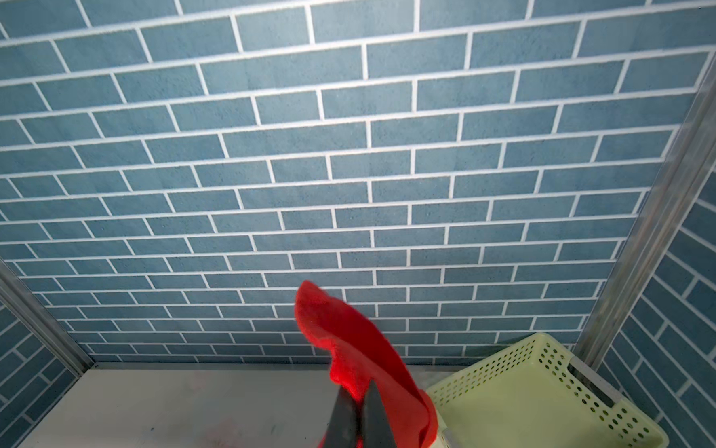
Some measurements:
point 265,32/point 288,223 closer to camera: Point 265,32
point 505,13/point 371,427 closer to camera: Point 371,427
point 649,55/point 609,227 closer to camera: Point 649,55
camera range to point 430,213: 43.7cm
measured distance point 265,32 to point 649,55: 44.6cm
